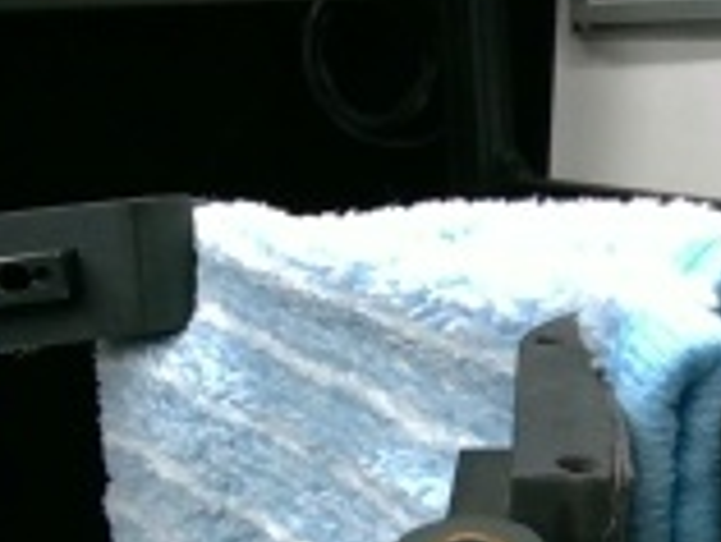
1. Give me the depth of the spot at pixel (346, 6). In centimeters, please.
Approximately 156.6 centimeters.
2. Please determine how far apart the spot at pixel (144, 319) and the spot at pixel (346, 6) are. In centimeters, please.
Approximately 144.3 centimeters.
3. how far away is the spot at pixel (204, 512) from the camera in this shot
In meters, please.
Approximately 0.180 meters.
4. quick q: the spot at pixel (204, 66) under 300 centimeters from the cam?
Yes.
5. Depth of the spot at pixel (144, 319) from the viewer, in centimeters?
Approximately 18.1 centimeters.
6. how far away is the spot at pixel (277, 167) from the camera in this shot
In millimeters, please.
Approximately 1569 millimeters.
